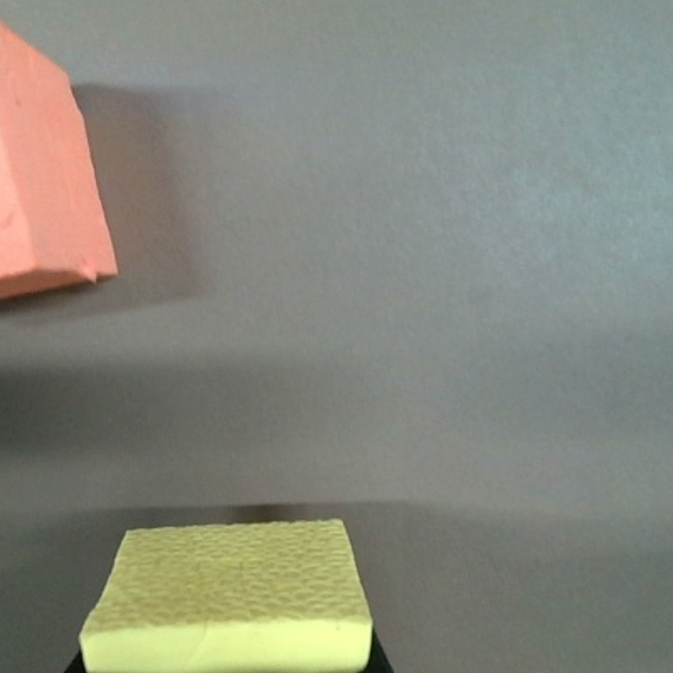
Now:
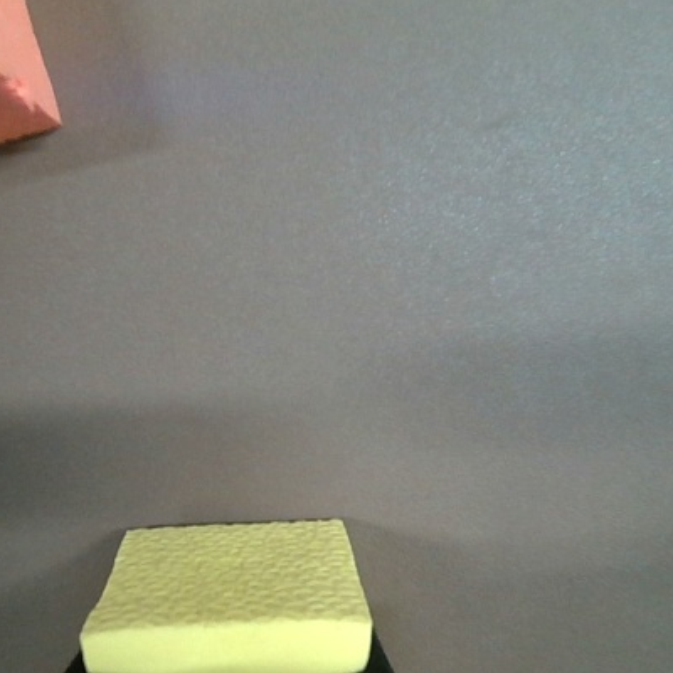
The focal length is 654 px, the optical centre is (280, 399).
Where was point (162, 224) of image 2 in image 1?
[196, 359]
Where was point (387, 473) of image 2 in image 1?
[372, 575]
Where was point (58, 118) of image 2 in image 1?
[115, 269]
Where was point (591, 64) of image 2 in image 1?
[570, 250]
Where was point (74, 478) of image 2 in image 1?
[114, 557]
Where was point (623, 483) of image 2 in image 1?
[572, 600]
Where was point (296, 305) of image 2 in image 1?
[305, 433]
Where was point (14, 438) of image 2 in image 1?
[66, 521]
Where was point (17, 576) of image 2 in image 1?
[64, 630]
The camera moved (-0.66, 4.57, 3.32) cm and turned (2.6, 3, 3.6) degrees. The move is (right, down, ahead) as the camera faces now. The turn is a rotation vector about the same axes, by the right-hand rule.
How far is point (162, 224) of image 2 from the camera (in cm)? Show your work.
Same point in image 1: (196, 359)
Lens distortion: small
With the camera's turn undone = (196, 359) rotated by (-2.6, -3, -3.6) degrees = (160, 395)
Shift in y = 395 - 224 = 171 px
Pixels from centre = 395 - 399 = -4 px
Depth = (focal length * move down - pixels from centre * move ahead) / shift = (654 * 4.57 - (-4) * 3.32) / 171 = (2988.78 - (-13.28)) / 171 = 3002.06 / 171 = 17.6 cm
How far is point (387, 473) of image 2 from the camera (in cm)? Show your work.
Same point in image 1: (372, 575)
Lens distortion: small
With the camera's turn undone = (372, 575) rotated by (-2.6, -3, -3.6) degrees = (350, 601)
Shift in y = 601 - 473 = 128 px
Pixels from centre = 601 - 399 = 202 px
Depth = (focal length * move down - pixels from centre * move ahead) / shift = (654 * 4.57 - 202 * 3.32) / 128 = (2988.78 - 670.64) / 128 = 2318.14 / 128 = 18.1 cm
